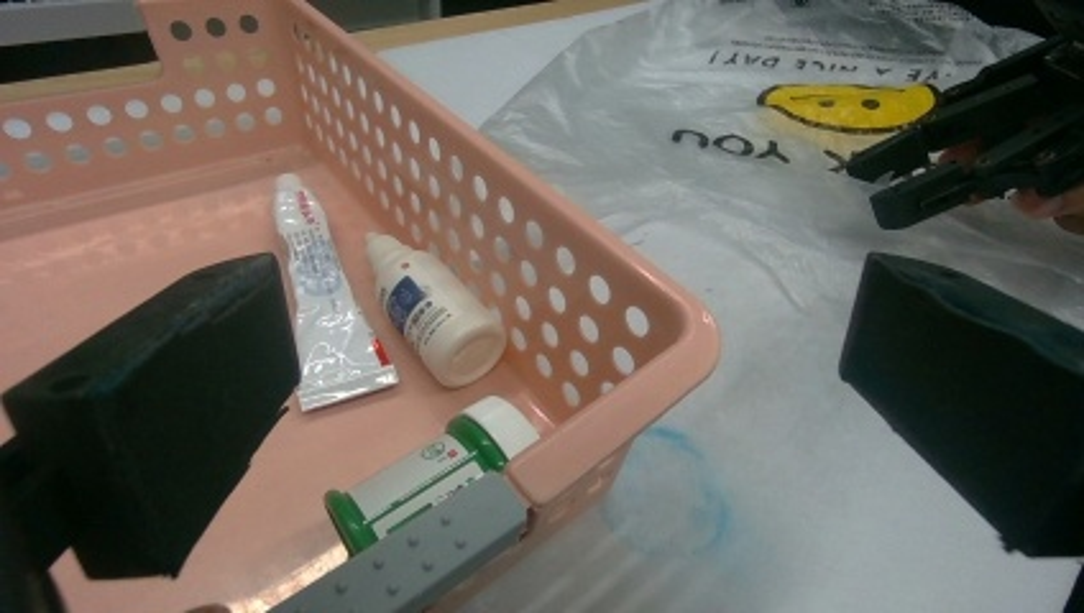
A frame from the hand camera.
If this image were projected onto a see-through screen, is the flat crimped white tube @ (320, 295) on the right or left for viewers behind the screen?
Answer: right
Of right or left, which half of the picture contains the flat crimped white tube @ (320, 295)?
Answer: left
